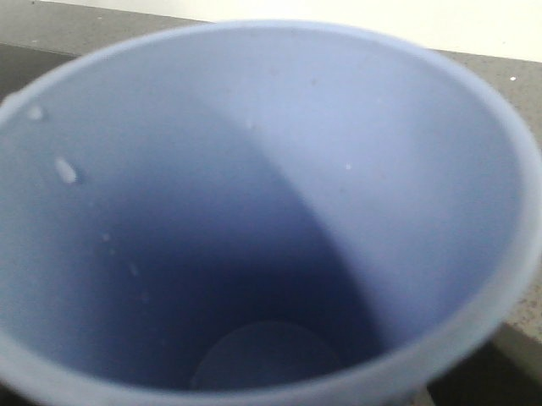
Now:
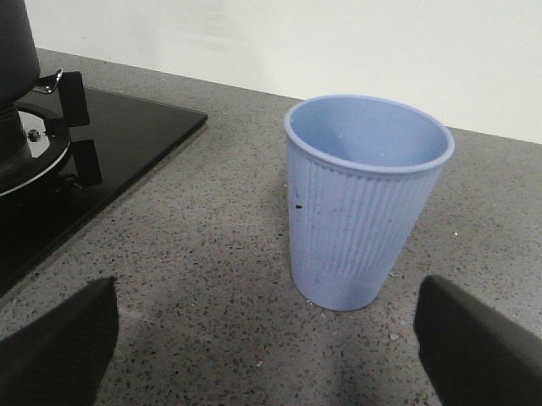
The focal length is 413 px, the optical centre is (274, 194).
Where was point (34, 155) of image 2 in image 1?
out of view
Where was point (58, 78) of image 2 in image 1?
out of view
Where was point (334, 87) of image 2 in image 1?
[327, 13]
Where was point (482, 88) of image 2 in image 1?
out of view
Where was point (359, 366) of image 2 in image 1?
out of view
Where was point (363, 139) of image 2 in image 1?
[303, 125]
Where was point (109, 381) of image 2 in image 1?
out of view
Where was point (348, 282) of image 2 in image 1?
out of view
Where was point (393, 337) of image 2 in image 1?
out of view
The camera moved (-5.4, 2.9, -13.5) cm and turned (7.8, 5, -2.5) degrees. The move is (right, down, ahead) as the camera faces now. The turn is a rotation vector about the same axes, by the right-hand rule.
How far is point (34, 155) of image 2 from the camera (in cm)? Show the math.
Match in image 1: out of view, so can't triangulate
Depth by eye ≈ 34.2 cm
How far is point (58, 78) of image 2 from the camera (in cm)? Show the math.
Match in image 1: out of view, so can't triangulate
Depth by eye ≈ 34.8 cm
